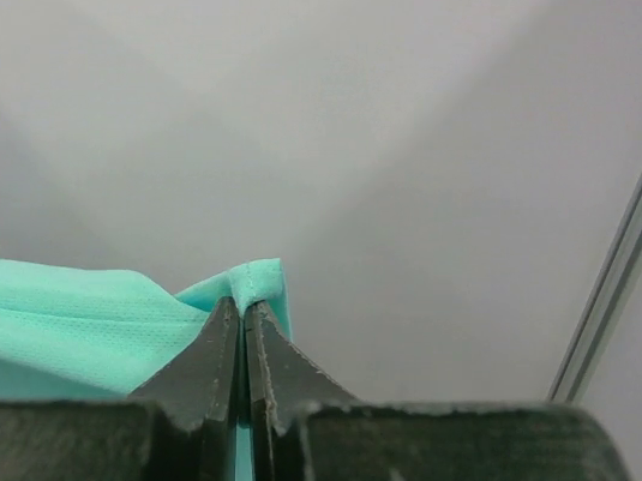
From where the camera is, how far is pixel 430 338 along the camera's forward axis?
790mm

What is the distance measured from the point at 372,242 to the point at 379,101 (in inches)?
7.56

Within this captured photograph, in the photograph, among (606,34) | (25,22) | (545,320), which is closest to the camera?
(606,34)

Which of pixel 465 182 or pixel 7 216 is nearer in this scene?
pixel 465 182

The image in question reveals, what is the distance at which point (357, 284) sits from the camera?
76.6 centimetres

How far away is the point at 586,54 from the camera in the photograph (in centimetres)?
61.1

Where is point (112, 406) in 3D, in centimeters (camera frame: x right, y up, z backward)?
(-1.4, -1.1, -3.2)

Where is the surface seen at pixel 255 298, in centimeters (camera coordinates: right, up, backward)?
(-1.8, -1.5, -13.4)

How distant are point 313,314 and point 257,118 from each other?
1.007 feet

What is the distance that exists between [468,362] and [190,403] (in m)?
0.779

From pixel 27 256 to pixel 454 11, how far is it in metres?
0.727

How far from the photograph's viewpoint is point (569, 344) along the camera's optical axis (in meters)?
0.763

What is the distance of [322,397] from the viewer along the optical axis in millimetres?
79

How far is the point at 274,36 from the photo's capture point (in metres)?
0.632

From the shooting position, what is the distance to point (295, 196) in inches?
28.26

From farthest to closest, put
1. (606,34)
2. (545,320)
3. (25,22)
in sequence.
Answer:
(545,320) > (25,22) > (606,34)

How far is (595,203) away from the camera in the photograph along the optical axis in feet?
2.225

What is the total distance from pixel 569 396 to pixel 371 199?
39.2 centimetres

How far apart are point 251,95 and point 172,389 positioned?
627mm

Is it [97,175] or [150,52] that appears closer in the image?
[150,52]

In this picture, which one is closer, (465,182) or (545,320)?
(465,182)

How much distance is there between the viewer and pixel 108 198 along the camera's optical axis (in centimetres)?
75.0

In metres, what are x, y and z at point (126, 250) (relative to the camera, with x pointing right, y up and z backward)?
(-0.307, -0.015, -0.785)
